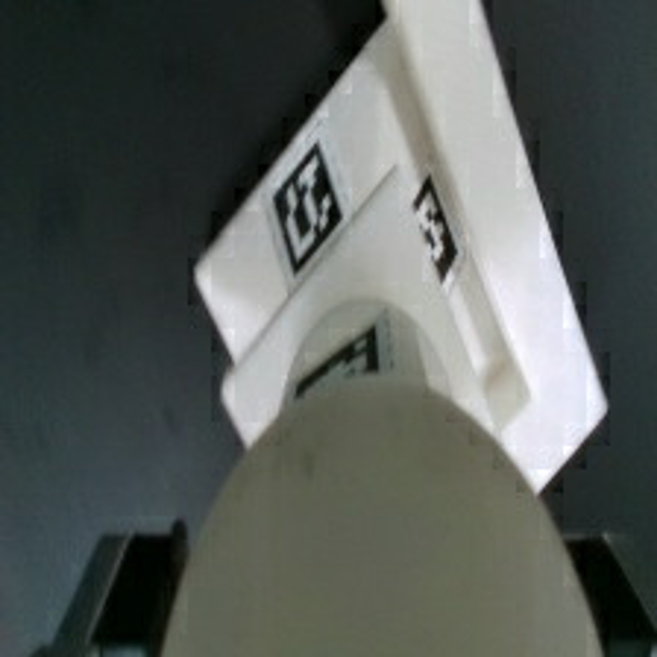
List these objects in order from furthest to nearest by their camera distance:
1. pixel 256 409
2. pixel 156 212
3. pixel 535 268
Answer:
1. pixel 156 212
2. pixel 535 268
3. pixel 256 409

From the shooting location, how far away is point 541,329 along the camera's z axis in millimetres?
159

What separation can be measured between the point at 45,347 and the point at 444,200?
16.0cm

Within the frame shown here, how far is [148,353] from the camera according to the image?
0.19 metres

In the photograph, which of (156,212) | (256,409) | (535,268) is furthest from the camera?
(156,212)

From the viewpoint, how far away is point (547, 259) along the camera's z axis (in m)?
0.15

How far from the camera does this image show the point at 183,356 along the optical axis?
0.620 feet

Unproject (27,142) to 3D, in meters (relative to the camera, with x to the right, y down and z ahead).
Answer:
(-0.114, -0.038, 0.173)

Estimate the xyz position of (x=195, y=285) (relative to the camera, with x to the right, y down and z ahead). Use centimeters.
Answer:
(-5.5, -0.8, 18.4)

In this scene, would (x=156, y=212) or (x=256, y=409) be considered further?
(x=156, y=212)

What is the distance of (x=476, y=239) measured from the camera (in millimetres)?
152

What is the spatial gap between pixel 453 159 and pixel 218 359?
0.10m

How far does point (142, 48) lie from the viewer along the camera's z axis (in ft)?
0.55

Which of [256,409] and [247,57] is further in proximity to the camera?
[247,57]

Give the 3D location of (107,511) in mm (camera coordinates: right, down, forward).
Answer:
(-98, 46, 201)

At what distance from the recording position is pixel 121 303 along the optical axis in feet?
0.61

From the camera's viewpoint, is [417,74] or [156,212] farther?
[156,212]

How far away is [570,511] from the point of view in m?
0.20

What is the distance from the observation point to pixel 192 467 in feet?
0.65

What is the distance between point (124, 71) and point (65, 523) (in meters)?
0.11

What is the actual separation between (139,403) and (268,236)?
73 millimetres

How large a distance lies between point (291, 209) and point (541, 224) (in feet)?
0.27

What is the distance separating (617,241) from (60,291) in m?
0.22
